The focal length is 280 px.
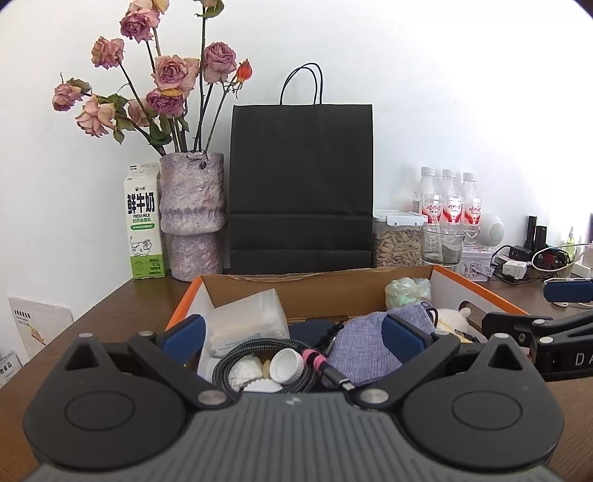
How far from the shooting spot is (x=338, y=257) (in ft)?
1.625

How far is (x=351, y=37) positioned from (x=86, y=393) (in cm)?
72.3

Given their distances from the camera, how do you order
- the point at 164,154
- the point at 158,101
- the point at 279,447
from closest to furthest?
the point at 279,447 < the point at 158,101 < the point at 164,154

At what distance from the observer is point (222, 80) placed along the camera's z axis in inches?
15.08

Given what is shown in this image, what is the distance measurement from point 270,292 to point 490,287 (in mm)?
451

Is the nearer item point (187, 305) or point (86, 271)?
point (187, 305)

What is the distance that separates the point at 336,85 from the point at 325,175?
24.6 cm

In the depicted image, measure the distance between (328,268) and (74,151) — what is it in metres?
0.718

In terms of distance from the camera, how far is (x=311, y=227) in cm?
48.7

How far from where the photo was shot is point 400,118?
1.809ft

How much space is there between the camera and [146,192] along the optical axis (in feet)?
1.583

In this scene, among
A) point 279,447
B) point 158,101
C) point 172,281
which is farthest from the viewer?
point 172,281

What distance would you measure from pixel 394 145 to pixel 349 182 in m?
0.202

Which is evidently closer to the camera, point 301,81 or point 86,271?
point 301,81

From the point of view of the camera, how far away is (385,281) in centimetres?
36.3

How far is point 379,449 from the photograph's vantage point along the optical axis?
0.042 meters

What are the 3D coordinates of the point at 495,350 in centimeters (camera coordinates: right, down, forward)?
(6.8, 3.5, 7.1)

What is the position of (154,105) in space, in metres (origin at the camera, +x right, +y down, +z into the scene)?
(-0.216, -0.221, 0.347)

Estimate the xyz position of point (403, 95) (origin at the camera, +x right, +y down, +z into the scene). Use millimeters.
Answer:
(254, -355, 538)

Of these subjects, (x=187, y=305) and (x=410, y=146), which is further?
(x=410, y=146)

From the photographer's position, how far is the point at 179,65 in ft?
1.052

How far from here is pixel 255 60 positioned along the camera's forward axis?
20.16 inches

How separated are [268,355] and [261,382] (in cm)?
4.4
